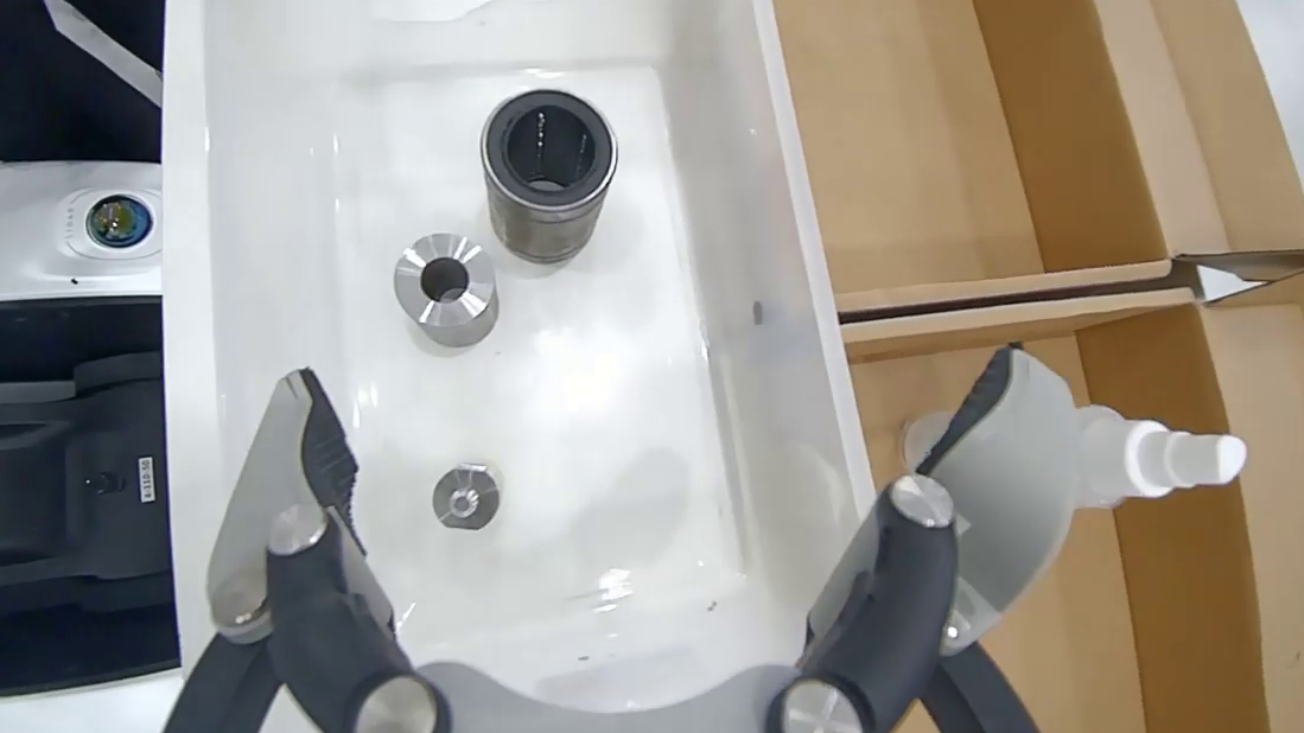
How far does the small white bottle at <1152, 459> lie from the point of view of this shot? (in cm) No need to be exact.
The small white bottle at <1152, 459> sits about 18 cm away.
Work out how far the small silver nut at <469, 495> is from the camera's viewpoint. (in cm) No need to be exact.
Roughly 23 cm from the viewpoint.
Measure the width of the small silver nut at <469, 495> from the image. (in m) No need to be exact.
Somewhere near 0.03 m.
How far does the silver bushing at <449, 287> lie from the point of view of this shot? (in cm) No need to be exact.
The depth is 23 cm.
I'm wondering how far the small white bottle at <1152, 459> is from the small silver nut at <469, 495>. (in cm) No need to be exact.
25 cm or so.
